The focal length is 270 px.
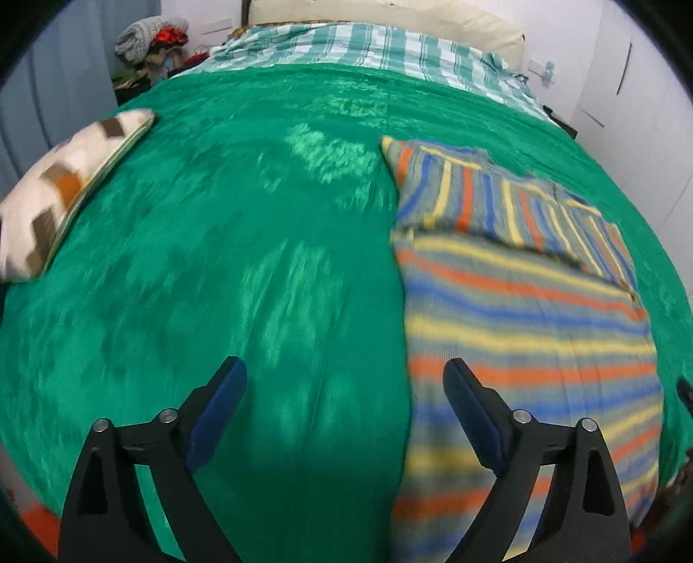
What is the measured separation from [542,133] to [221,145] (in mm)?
810

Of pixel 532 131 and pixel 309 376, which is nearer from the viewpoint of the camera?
pixel 309 376

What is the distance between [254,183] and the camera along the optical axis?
232mm

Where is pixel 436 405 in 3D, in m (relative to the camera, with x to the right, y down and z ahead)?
(0.051, 0.065, 0.131)

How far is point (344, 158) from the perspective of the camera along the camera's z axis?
268mm

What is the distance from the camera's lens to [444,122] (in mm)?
379

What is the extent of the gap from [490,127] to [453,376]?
21.45 inches

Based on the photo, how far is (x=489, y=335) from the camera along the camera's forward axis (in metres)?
0.161

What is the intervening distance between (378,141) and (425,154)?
6.2 cm

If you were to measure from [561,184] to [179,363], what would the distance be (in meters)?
0.550

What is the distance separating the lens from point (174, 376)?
0.422 ft

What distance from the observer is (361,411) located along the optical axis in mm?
130

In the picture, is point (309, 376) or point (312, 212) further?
point (312, 212)

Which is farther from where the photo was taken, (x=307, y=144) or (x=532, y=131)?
(x=532, y=131)

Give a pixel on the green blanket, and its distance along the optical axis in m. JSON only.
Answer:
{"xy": [243, 242], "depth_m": 0.189}

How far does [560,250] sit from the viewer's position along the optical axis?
0.695 ft

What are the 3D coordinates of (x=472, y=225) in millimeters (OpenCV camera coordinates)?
(115, -55, 214)

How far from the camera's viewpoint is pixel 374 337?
0.508 ft
